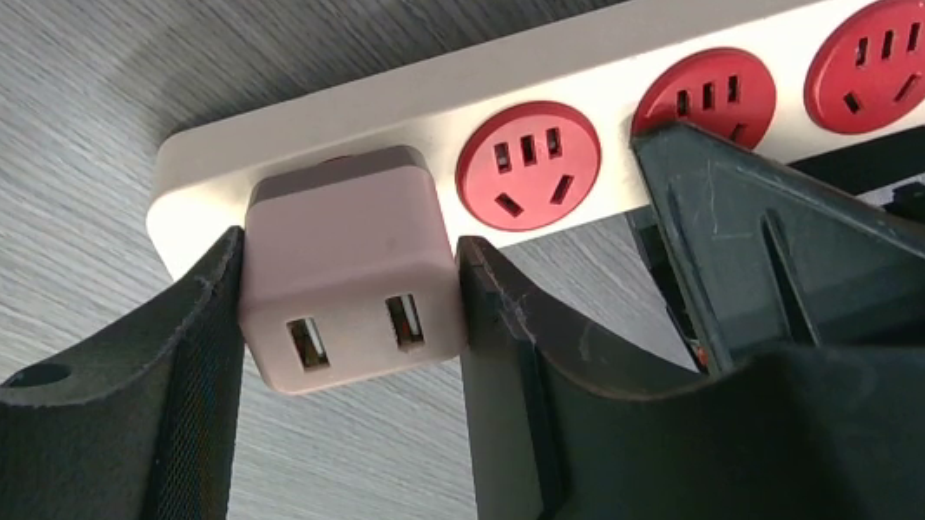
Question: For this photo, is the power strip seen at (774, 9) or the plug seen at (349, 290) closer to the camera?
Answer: The plug

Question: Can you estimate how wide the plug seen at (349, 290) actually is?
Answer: Approx. 3.9cm

